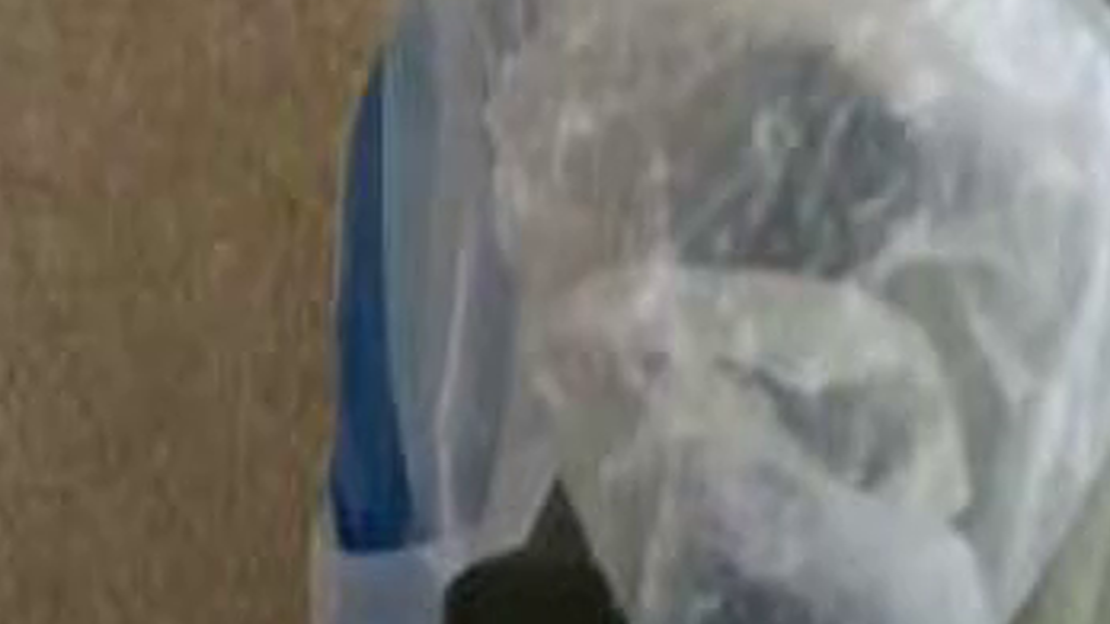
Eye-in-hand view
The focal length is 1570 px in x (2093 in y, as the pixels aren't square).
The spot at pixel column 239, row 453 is 0 millimetres above the floor.
